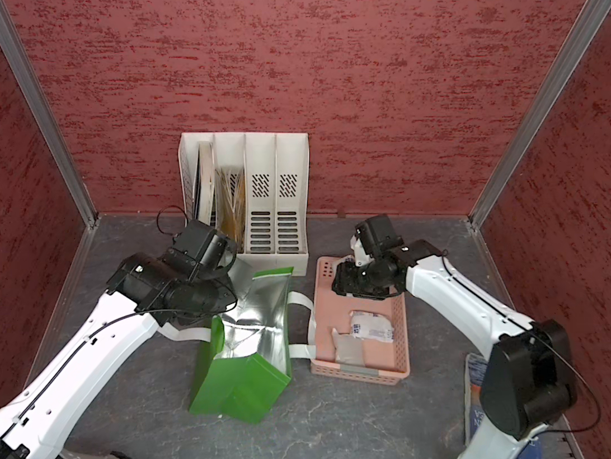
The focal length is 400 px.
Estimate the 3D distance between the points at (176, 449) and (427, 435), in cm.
51.7
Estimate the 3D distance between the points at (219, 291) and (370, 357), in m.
0.469
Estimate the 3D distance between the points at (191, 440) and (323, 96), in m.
0.819
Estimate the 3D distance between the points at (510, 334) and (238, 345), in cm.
61.1
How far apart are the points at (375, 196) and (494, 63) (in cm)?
44.0
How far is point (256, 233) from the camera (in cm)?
120.2
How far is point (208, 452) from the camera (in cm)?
81.7
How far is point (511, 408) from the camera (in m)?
0.482
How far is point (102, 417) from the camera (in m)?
0.857
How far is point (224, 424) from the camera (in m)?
0.846
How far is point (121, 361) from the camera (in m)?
0.463
